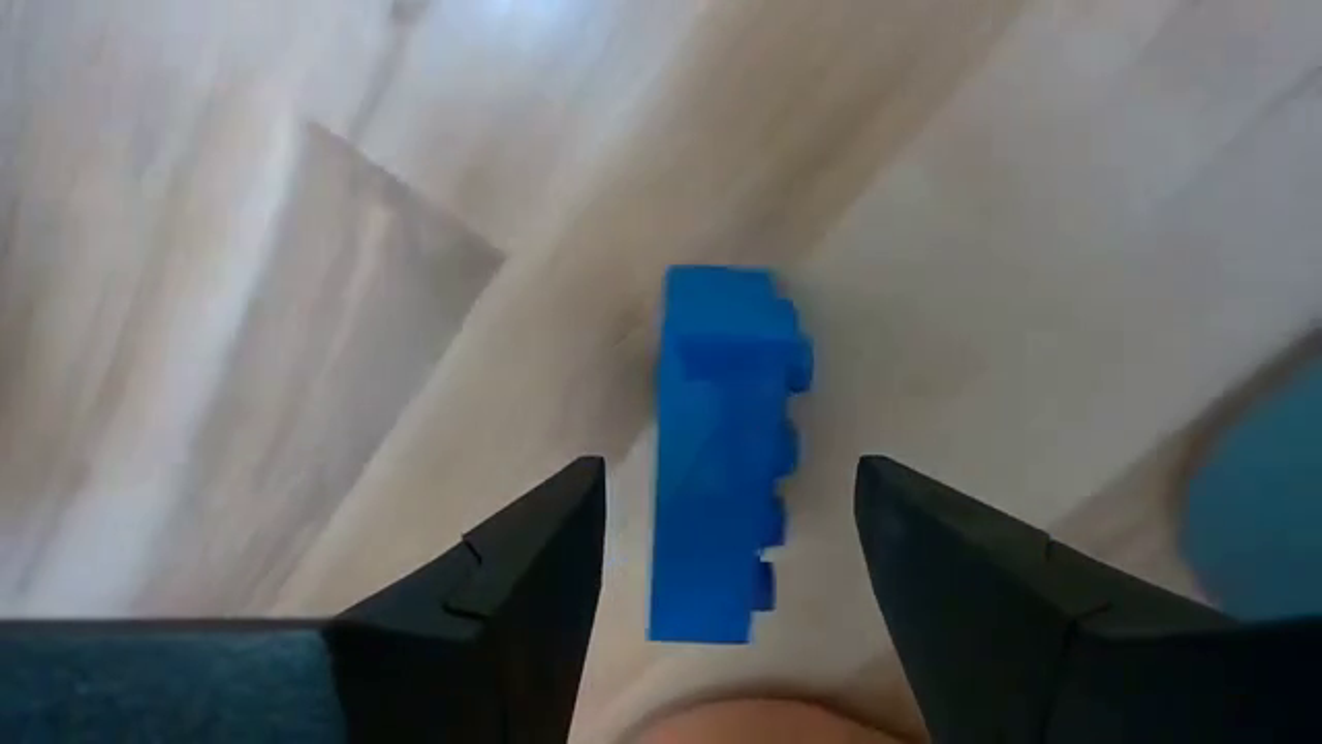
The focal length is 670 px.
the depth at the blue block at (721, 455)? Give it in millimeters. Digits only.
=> 104
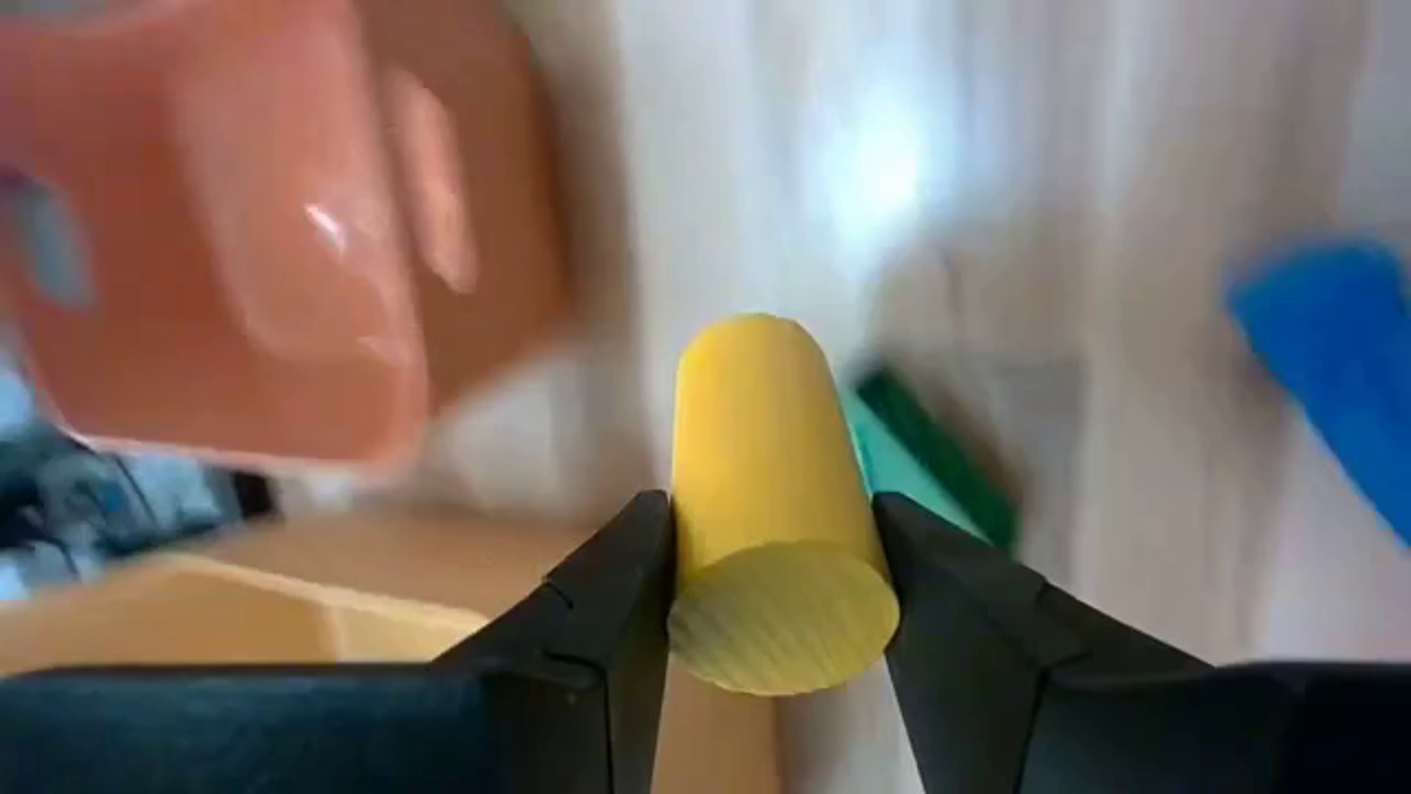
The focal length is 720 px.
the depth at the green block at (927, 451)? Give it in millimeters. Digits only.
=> 189
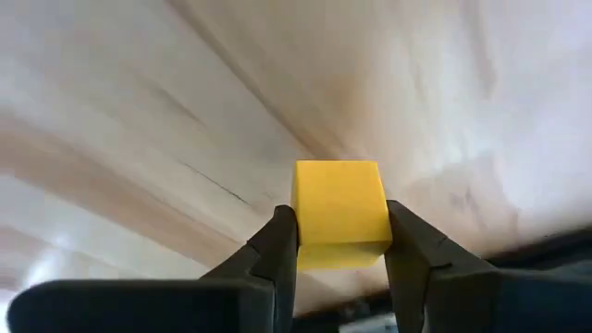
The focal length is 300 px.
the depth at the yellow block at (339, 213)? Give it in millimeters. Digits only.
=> 94
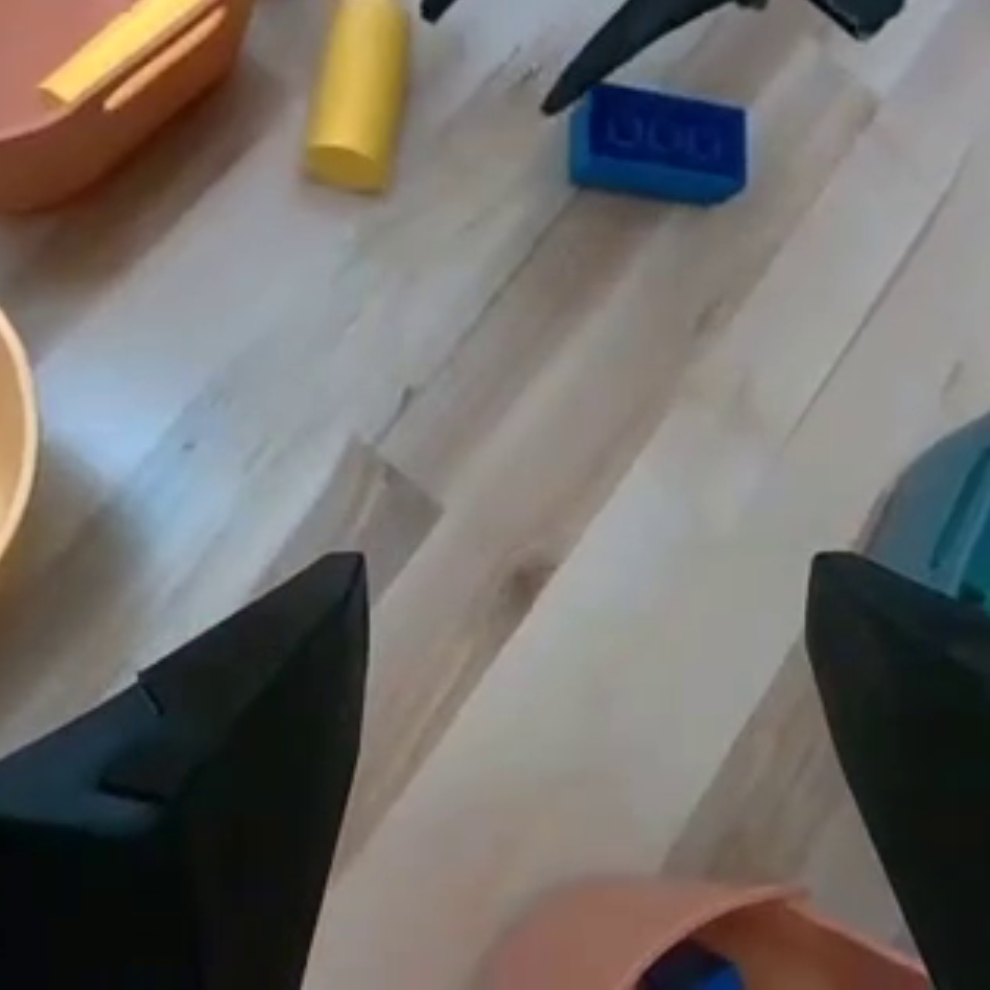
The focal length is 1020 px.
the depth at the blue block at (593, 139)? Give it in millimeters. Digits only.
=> 370
